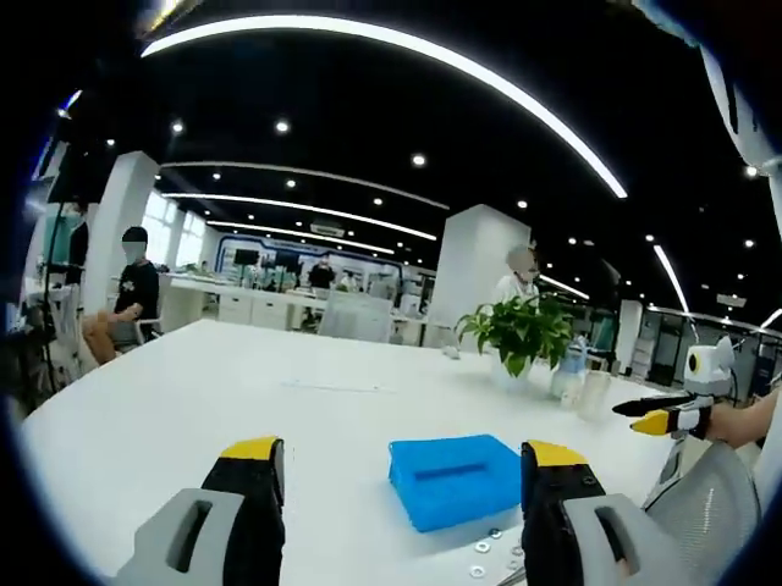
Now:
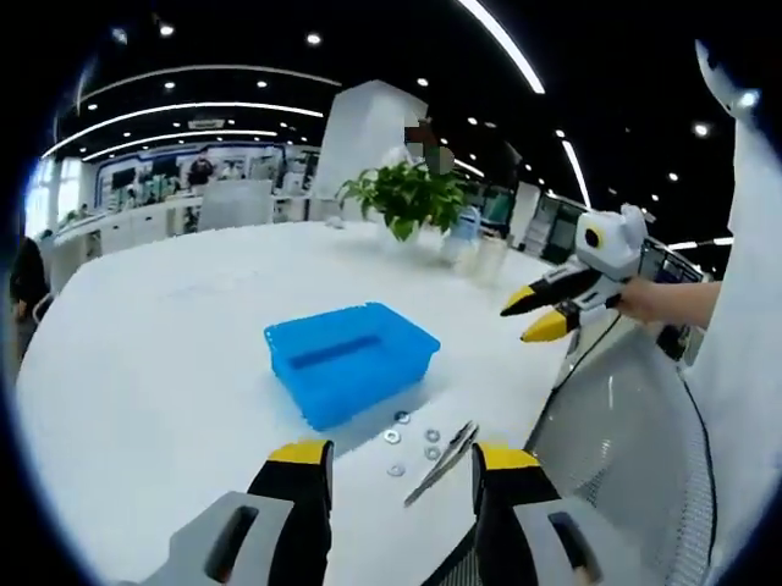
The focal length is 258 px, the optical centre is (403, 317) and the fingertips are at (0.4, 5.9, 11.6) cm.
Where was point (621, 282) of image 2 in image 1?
[713, 398]
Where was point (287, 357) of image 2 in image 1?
[404, 471]
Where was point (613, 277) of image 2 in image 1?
[707, 393]
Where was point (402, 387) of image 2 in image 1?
[501, 509]
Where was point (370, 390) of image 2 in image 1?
[474, 507]
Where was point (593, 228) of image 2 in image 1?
[693, 353]
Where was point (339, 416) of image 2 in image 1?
[441, 524]
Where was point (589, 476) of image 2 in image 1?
out of view
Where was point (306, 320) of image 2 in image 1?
[426, 442]
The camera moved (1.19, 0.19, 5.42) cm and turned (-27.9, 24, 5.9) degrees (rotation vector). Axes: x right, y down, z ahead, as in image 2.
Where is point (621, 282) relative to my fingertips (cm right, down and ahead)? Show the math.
Same point in image 1: (713, 398)
Lens distortion: too large to triangulate
Depth: about 20.5 cm
Right of the camera: about 23.6 cm
Down from the camera: about -3.8 cm
Offset = (right, down, depth) - fingertips = (23.6, -3.8, 20.5) - (0.4, 5.9, 11.6) = (23.2, -9.7, 8.9) cm
Would closing now pinch that exact spot? no
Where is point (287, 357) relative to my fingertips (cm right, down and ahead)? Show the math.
Same point in image 1: (404, 471)
Lens distortion: too large to triangulate
Depth: about 27.8 cm
Right of the camera: about -13.6 cm
Down from the camera: about 4.6 cm
Offset = (right, down, depth) - fingertips = (-13.6, 4.6, 27.8) - (0.4, 5.9, 11.6) = (-14.0, -1.3, 16.2) cm
Would closing now pinch that exact spot? no
